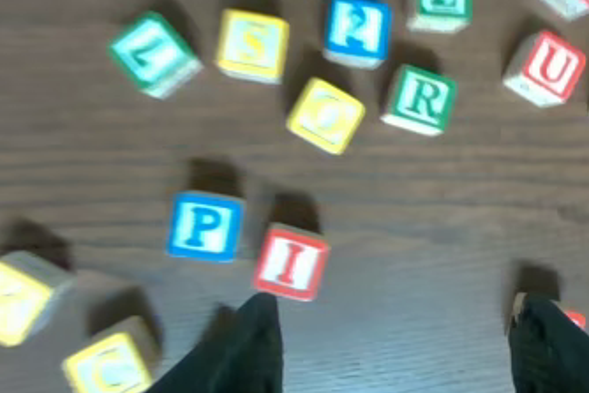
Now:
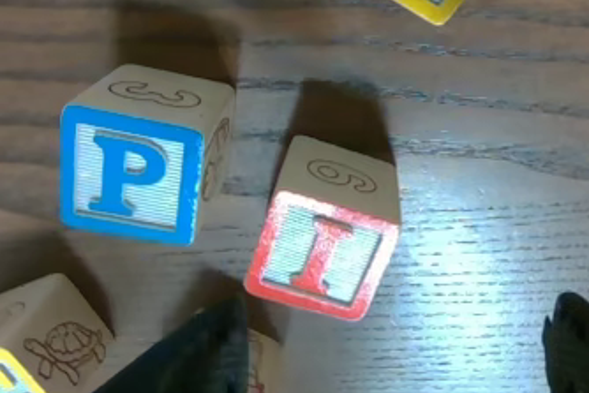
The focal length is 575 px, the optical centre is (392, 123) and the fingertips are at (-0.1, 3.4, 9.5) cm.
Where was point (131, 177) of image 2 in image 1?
[206, 228]
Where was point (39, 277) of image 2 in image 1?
[123, 320]
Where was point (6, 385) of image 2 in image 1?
[118, 361]
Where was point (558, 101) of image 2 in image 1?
[397, 198]
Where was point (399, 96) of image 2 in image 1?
[323, 199]
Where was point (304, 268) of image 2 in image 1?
[283, 272]
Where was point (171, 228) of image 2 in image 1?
[222, 253]
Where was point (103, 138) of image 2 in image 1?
[196, 209]
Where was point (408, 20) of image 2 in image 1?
[323, 162]
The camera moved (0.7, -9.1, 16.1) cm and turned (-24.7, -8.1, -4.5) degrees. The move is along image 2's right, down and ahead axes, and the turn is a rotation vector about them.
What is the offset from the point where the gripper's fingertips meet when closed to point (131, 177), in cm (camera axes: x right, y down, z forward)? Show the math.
Same point in image 1: (206, 228)
Lens distortion: small
Without the rotation = (206, 228) rotated by (24.7, 8.1, 4.5) degrees = (293, -35)
Parallax in y = -35 - 177 = -212 px
Pixels from centre = -35 - 123 = -158 px
Depth = (focal length * move down - pixels from centre * move ahead) / parallax = (575 * (-9.1) - (-158) * 16.1) / (-212) = (-5232.5 - (-2543.8)) / (-212) = -2688.7 / (-212) = 12.7 cm
Right of the camera = (x - centre x) * depth / focal length = (131 - 392) * 12.7 / 575 = -5.8 cm
Down from the camera = (y - centre y) * depth / focal length = (177 - 123) * 12.7 / 575 = 1.2 cm
Offset = (right, down, depth) - fingertips = (-5.8, 1.2, 12.7) - (-0.1, 3.4, 9.5) = (-5.7, -2.2, 3.2) cm
Between the fingers? no
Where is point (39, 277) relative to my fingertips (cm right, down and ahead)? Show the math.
Same point in image 1: (123, 320)
Lens distortion: small
Without the rotation = (123, 320) rotated by (24.7, 8.1, 4.5) degrees = (222, 45)
Parallax in y = 45 - 277 = -232 px
Pixels from centre = 45 - 123 = -78 px
Depth = (focal length * move down - pixels from centre * move ahead) / parallax = (575 * (-9.1) - (-78) * 16.1) / (-232) = (-5232.5 - (-1255.8)) / (-232) = -3976.7 / (-232) = 17.1 cm
Right of the camera = (x - centre x) * depth / focal length = (39 - 392) * 17.1 / 575 = -10.5 cm
Down from the camera = (y - centre y) * depth / focal length = (277 - 123) * 17.1 / 575 = 4.6 cm
Offset = (right, down, depth) - fingertips = (-10.5, 4.6, 17.1) - (-0.1, 3.4, 9.5) = (-10.4, 1.2, 7.6) cm
Between the fingers? no
